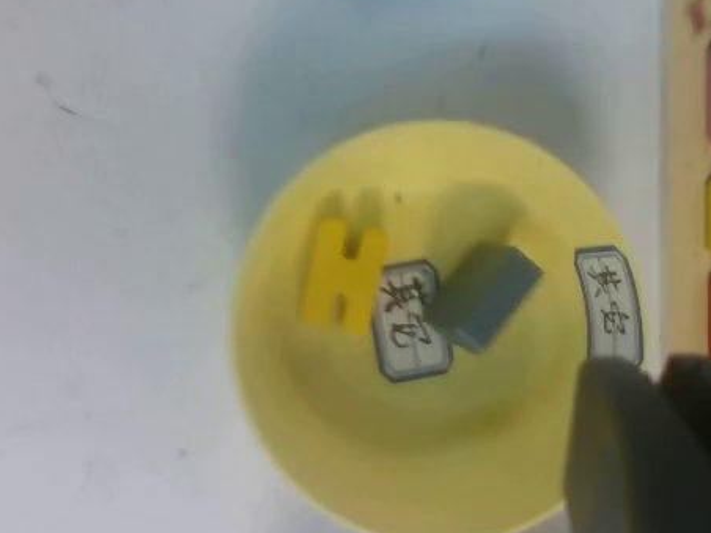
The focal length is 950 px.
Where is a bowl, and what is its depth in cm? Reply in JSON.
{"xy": [430, 447], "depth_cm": 31.9}
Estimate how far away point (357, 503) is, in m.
0.287
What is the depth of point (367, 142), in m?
0.291
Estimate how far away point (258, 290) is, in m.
0.292
